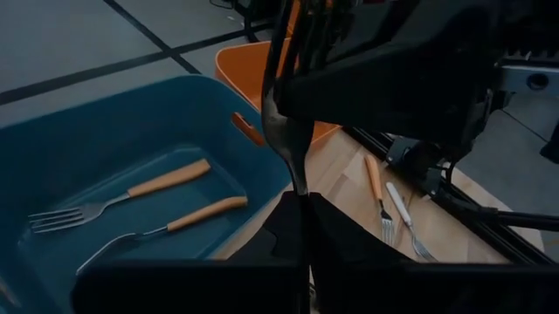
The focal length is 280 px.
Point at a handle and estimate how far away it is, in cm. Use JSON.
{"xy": [236, 201], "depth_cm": 38.0}
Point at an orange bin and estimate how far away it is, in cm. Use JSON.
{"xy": [239, 59], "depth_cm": 44.9}
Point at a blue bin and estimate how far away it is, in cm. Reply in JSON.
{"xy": [80, 153], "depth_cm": 29.0}
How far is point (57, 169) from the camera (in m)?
0.278
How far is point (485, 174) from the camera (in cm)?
254.9
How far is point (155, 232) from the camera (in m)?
0.327
